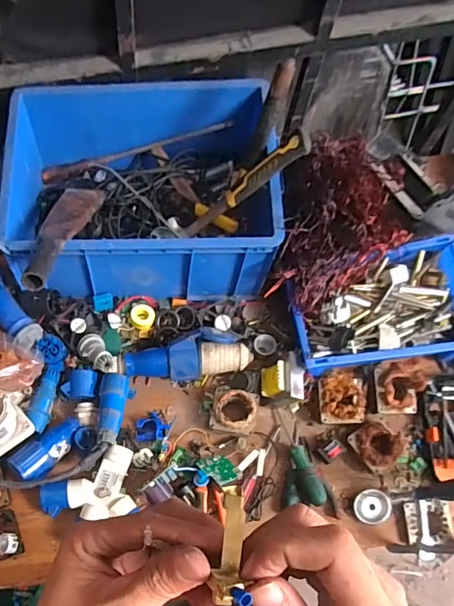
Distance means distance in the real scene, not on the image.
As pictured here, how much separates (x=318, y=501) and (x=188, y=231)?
0.57 metres

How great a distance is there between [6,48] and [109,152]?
9.74 inches

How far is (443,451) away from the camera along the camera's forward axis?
0.86 meters

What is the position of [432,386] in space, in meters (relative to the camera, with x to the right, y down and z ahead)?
(0.378, 0.181, 0.931)

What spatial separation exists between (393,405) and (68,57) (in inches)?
35.15

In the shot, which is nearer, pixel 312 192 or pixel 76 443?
pixel 76 443

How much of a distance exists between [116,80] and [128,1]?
125 mm

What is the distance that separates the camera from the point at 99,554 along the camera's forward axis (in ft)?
0.62

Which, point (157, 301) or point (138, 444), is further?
point (157, 301)

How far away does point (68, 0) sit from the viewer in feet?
3.05

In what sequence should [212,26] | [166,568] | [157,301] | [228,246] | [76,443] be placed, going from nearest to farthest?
[166,568]
[76,443]
[228,246]
[157,301]
[212,26]

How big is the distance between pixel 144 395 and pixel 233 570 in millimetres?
702

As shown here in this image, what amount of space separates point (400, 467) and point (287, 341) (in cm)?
31.5

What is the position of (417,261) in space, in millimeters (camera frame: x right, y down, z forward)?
(332, -44, 965)

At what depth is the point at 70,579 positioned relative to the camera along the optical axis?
0.589ft

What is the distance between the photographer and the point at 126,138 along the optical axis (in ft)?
3.46

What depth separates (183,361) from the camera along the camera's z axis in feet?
2.71

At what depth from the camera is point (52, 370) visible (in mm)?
795

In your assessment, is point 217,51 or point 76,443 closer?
point 76,443

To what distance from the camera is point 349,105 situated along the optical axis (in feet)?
5.08

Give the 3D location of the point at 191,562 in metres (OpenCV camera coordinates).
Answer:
(-0.013, 0.107, 0.163)

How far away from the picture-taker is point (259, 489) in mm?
777

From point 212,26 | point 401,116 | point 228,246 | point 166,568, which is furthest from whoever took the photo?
point 401,116
